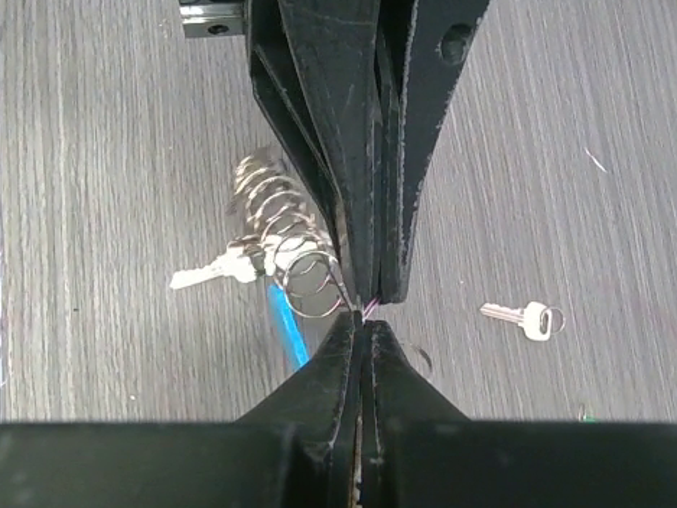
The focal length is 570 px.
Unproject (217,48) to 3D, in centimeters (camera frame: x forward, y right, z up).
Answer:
(33.1, -7.0, 11.9)

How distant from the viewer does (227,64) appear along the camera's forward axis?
331mm

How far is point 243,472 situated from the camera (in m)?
0.03

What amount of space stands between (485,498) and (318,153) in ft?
0.43

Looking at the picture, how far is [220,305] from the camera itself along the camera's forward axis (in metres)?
0.30

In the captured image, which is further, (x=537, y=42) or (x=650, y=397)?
(x=537, y=42)

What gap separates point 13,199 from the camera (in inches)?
11.28

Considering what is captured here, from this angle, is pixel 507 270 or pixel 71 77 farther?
pixel 507 270

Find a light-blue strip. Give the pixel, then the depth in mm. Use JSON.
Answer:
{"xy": [286, 331], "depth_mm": 311}

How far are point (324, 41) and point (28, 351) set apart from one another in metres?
0.23

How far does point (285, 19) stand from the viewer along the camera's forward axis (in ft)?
0.36

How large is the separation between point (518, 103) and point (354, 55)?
29.9 cm

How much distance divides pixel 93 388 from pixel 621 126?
1.274 feet

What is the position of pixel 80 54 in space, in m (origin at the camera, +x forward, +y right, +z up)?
(0.309, -0.137, 0.106)

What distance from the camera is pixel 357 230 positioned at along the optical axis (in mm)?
148

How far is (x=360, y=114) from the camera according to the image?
129mm

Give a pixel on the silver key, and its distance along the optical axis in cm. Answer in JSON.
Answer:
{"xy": [521, 318], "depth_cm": 35.4}

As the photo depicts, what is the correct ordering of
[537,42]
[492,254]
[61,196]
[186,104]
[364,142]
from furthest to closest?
[537,42], [492,254], [186,104], [61,196], [364,142]

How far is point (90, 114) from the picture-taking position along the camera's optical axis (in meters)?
0.30
